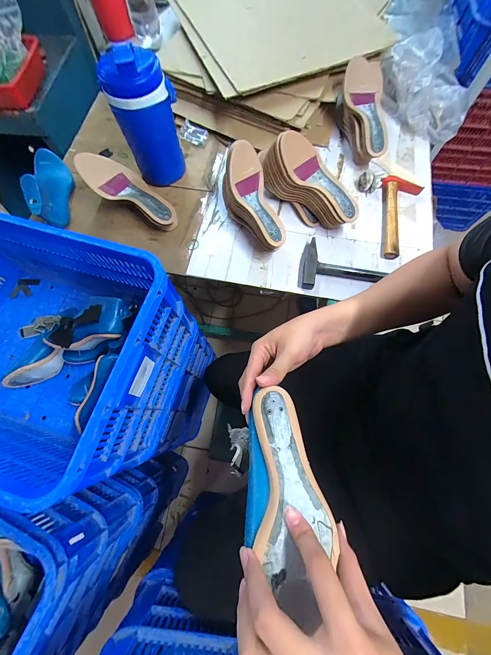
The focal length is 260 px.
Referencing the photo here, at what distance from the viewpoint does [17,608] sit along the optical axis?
1.814 ft

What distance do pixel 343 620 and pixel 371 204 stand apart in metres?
0.755

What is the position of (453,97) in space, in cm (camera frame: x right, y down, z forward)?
(58.1, -64.1, 72.8)

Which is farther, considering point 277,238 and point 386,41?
point 386,41

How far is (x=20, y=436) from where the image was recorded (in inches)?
22.17

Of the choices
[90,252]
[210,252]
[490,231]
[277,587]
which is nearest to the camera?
[277,587]

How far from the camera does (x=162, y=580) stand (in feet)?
1.826

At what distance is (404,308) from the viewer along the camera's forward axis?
15.30 inches

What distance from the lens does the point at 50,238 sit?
514mm

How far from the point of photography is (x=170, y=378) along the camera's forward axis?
0.686 metres

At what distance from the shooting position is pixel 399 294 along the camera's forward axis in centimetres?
38.7

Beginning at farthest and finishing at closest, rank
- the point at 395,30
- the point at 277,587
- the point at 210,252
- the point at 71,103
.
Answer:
the point at 71,103, the point at 395,30, the point at 210,252, the point at 277,587

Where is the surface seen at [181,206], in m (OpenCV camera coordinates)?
(-0.166, -0.314, 0.675)

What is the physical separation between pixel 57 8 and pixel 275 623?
1.562 m

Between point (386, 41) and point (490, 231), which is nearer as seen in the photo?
point (490, 231)

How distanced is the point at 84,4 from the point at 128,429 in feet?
4.367

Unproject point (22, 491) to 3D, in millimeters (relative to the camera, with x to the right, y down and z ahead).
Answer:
(-319, 234, 372)

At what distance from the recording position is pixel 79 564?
453mm

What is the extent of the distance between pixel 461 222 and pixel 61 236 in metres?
1.919

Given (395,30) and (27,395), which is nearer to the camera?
(27,395)

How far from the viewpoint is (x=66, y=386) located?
0.719 meters

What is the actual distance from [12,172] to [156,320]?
1.076m

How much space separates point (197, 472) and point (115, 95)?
4.323ft
